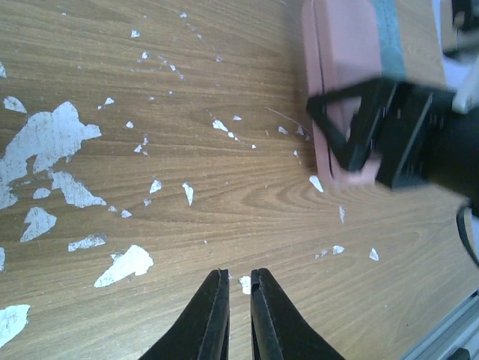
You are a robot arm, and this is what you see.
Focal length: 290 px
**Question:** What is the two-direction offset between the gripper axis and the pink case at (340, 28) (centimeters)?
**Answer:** right: 8.8 centimeters / up: 8.4 centimeters

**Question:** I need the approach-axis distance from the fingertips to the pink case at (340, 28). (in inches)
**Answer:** 8.5 inches

